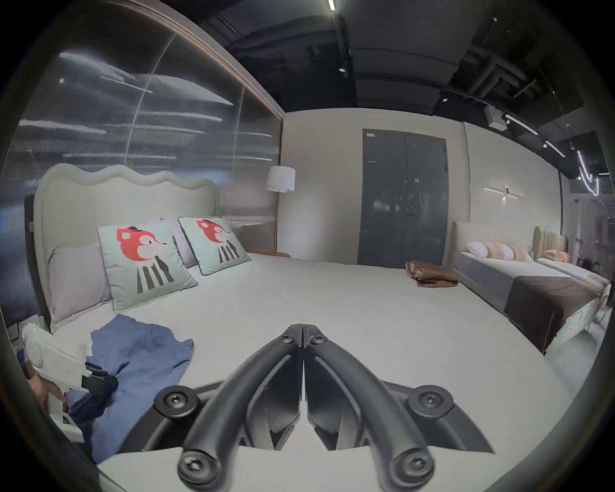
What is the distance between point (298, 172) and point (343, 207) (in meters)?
0.954

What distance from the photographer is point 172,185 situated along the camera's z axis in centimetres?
105.8

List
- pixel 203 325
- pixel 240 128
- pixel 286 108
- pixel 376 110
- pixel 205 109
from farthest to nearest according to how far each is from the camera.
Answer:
pixel 286 108 > pixel 376 110 > pixel 240 128 > pixel 205 109 > pixel 203 325

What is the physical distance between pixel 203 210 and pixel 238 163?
2.820 ft

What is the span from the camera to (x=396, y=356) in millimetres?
373

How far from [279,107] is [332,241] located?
96.63 inches

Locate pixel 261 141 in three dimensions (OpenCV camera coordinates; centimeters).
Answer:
(-66.6, -151.4, 228.8)

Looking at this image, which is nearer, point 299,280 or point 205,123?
point 299,280

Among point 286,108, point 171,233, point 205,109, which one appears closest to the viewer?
point 171,233

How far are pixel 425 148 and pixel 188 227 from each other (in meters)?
3.260

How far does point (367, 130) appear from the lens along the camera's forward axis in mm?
2459

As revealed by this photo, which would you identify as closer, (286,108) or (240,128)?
(240,128)

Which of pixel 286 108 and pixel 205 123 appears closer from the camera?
pixel 205 123

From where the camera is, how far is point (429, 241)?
2.484 meters

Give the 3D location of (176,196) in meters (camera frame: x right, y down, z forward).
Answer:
(-0.978, -0.379, 1.106)

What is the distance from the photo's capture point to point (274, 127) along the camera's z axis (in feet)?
8.427

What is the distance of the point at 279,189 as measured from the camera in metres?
2.231

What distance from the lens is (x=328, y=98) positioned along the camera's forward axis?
2.508 meters

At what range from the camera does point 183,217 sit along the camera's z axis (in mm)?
965

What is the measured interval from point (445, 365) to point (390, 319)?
0.857 feet

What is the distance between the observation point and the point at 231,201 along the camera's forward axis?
1.888 m

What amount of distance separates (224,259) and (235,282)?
0.816 ft

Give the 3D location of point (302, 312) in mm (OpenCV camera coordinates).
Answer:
(-17, 226, 609)
